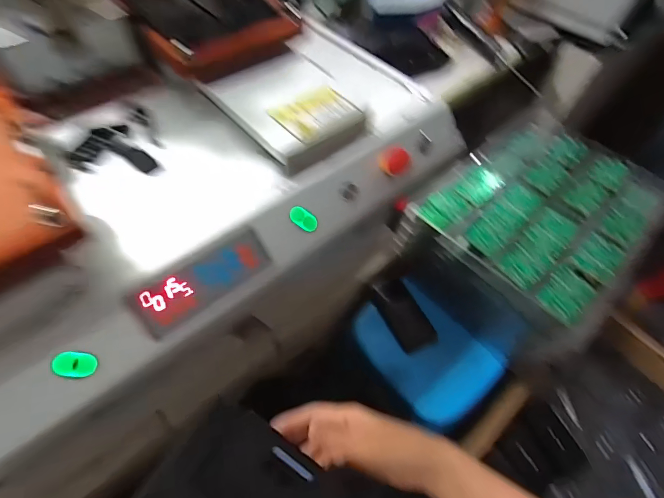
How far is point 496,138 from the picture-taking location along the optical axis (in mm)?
873

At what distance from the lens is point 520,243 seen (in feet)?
2.176

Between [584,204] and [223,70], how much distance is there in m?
0.694

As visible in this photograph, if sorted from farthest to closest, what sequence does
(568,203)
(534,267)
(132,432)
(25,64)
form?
(568,203), (534,267), (132,432), (25,64)

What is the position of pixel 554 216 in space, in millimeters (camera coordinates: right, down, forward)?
(422, -63, 689)

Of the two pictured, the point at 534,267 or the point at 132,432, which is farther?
the point at 534,267

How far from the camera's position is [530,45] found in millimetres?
768

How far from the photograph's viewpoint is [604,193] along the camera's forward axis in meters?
0.718

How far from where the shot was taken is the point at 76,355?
262 mm

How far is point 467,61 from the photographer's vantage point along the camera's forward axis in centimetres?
74.2

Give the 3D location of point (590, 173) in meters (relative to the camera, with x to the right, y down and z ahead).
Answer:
(0.526, -0.154, 0.736)

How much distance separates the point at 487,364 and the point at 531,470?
0.737 ft

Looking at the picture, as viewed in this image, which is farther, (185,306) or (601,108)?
(601,108)

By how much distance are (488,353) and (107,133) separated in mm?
712

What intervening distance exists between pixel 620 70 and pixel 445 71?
702mm

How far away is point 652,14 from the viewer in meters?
0.692

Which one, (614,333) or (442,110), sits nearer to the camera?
(442,110)

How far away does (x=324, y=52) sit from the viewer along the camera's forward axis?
0.520 meters

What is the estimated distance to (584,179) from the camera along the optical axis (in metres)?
0.729

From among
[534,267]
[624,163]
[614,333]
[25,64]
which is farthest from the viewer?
[614,333]

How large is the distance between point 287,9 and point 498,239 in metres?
0.511

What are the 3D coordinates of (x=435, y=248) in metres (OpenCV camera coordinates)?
(0.198, -0.002, 0.690)

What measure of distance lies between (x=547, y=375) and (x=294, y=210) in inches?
30.77
